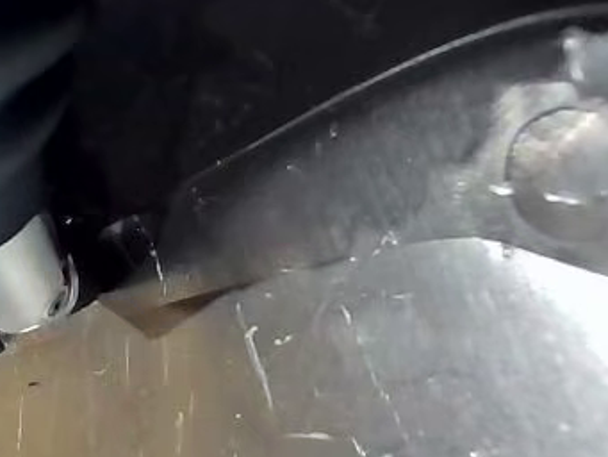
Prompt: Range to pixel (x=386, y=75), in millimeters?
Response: 107 mm

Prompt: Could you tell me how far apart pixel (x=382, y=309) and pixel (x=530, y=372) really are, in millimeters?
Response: 23 mm

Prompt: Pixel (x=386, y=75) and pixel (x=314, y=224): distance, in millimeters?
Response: 30 mm

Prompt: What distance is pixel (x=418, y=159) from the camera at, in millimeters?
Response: 100 mm

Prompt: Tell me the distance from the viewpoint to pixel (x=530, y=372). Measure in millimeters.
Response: 84 mm

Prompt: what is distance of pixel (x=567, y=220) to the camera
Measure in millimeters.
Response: 86 mm

